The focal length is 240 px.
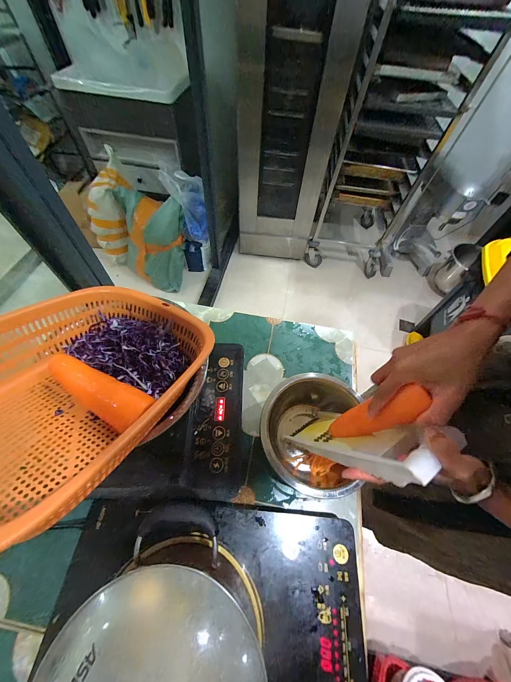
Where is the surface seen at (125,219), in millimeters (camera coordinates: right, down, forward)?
(-818, -768, 1534)

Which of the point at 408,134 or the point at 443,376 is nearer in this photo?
the point at 443,376

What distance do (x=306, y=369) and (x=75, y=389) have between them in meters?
0.428

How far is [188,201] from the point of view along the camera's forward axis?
1383 millimetres

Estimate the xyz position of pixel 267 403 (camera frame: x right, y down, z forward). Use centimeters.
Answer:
(2.2, 11.2, 43.3)

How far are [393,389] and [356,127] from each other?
4.505 feet

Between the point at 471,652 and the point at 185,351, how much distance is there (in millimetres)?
1572

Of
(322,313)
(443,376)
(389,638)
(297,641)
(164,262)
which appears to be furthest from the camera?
(322,313)

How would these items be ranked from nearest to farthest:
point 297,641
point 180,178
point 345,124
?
point 297,641 → point 345,124 → point 180,178

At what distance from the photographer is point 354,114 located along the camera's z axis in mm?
1082

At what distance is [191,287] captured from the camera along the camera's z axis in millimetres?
1717

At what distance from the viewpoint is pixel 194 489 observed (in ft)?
1.261

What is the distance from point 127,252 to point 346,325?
162.1 centimetres

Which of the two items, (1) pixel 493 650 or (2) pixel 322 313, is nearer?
(1) pixel 493 650

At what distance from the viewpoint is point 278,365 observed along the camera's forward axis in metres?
0.562

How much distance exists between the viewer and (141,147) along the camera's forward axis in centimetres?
165.1

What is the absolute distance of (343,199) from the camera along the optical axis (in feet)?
4.898

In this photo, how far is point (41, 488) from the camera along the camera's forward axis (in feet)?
0.817

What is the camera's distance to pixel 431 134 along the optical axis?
3.666 ft

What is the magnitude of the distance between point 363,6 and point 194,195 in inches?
39.87

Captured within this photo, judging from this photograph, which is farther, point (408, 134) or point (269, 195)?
point (269, 195)

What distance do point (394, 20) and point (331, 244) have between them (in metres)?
1.164

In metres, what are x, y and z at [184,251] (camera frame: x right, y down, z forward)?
(-0.458, -0.579, 1.572)
